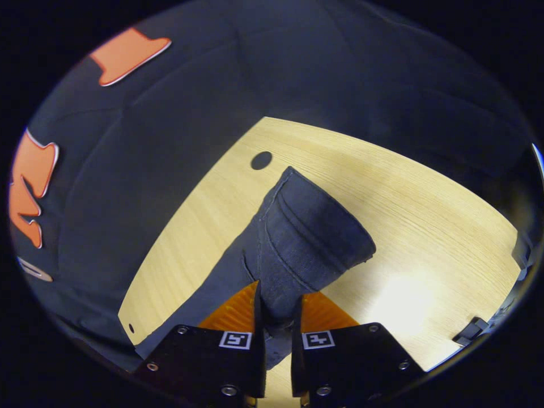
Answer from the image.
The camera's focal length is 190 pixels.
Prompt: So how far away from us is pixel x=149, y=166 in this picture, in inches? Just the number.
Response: 13.3

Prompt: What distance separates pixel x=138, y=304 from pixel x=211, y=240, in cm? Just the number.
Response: 43.6

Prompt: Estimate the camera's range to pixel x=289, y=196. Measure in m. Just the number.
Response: 0.160

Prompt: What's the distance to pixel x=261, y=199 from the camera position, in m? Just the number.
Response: 0.350

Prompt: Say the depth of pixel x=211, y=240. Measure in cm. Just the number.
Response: 35.8

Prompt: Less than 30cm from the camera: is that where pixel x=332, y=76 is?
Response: nope

